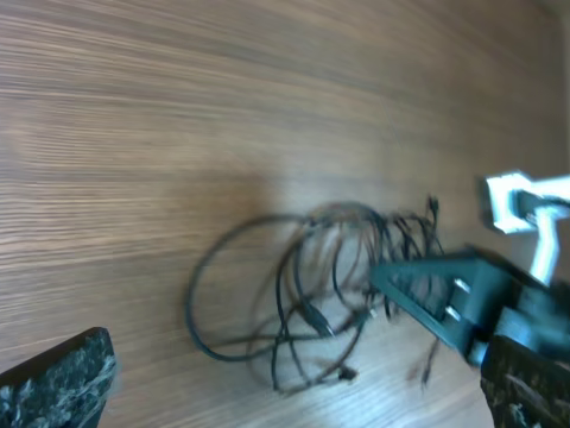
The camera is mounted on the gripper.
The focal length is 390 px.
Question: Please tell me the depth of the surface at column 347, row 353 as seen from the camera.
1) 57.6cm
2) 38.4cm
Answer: 2) 38.4cm

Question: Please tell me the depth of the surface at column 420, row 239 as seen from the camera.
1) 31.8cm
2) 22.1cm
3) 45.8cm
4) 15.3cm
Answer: 3) 45.8cm

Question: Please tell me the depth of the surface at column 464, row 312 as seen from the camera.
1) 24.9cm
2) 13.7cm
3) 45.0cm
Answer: 1) 24.9cm

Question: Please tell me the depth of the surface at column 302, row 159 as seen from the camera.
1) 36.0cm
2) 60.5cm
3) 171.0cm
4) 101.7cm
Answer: 1) 36.0cm

